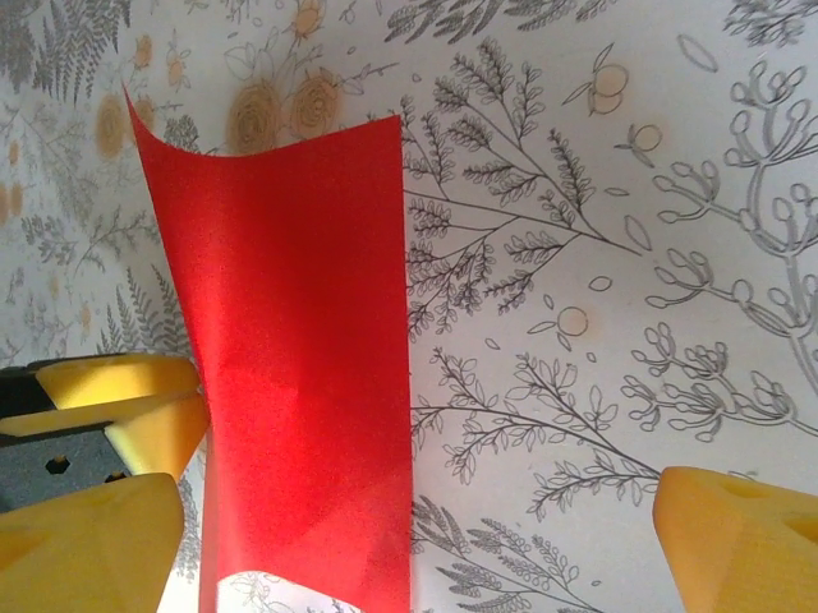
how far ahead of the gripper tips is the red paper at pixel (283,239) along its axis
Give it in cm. 13.3
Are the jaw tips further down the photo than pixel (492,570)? no
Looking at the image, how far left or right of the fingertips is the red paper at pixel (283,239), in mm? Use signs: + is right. -55
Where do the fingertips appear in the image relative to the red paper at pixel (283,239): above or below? below
